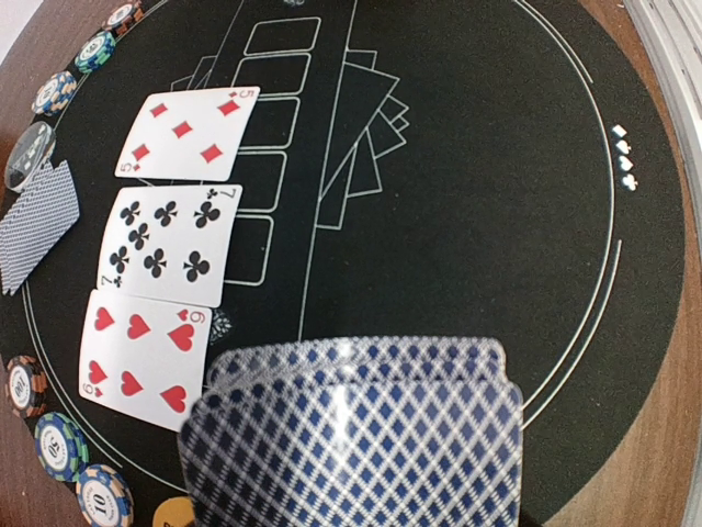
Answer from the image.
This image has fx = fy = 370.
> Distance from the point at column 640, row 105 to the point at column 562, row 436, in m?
0.192 m
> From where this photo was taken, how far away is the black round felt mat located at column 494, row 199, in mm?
159 mm
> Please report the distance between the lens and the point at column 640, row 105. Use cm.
16.3 cm
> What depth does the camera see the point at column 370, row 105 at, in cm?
17.7 cm
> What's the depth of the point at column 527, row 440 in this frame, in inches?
5.3 in
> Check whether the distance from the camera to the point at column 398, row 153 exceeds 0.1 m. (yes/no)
yes
